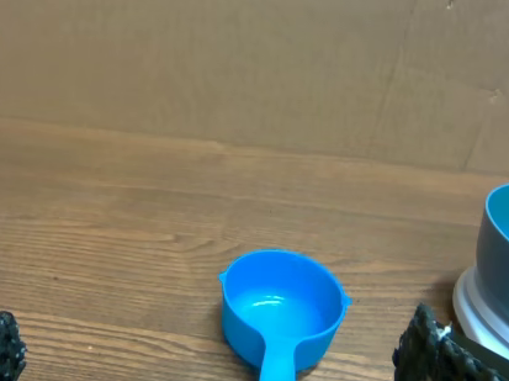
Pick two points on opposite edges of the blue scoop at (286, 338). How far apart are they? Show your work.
Actual size ~ 7.1 cm
Edge pixels: (223, 308), (322, 355)
Size in pixels = sqrt((322 - 223)**2 + (355 - 308)**2) = 110 px
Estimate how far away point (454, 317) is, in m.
0.336
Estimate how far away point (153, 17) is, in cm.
54.7
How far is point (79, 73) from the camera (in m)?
0.594
